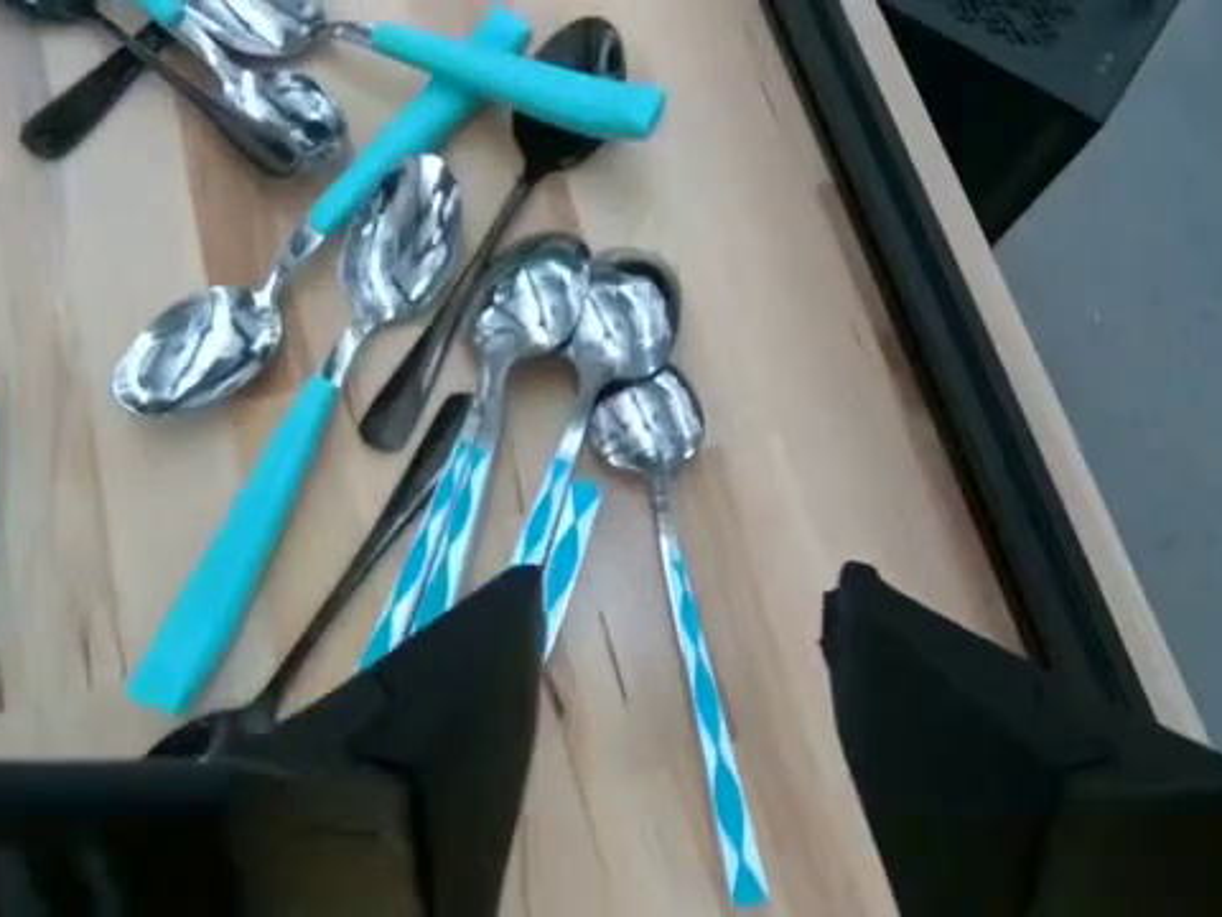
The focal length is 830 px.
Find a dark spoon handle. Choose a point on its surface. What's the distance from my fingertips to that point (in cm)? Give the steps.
Where the fingertips would meet: at (689, 602), depth ~ 10.9 cm
Dark spoon handle: at (388, 421), depth ~ 27.1 cm
Forward = object depth - fingertip depth = 27.1 - 10.9 = 16.2 cm
Right of the fingertips ~ -8.3 cm
Down from the fingertips ~ -3.1 cm
Distance = sqrt(forward**2 + right**2 + down**2) = sqrt(16.2**2 + (-8.3)**2 + (-3.1)**2) = 18.5 cm
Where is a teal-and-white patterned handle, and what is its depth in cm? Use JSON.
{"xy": [734, 824], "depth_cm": 24.1}
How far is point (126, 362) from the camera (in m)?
0.257
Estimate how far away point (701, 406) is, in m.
0.278
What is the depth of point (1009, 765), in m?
0.064
